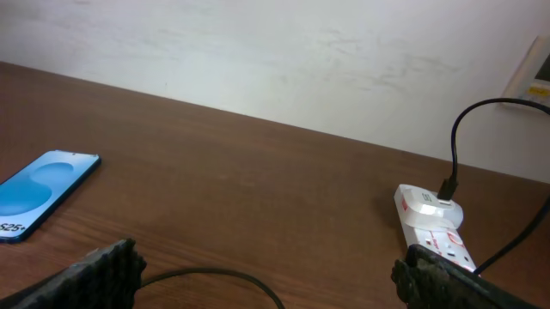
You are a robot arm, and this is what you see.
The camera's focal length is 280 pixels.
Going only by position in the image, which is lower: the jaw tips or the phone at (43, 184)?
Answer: the jaw tips
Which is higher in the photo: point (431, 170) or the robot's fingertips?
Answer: point (431, 170)
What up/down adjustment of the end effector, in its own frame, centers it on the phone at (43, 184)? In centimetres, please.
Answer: down 10.2 centimetres
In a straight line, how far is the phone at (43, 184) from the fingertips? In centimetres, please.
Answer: 36.7 centimetres
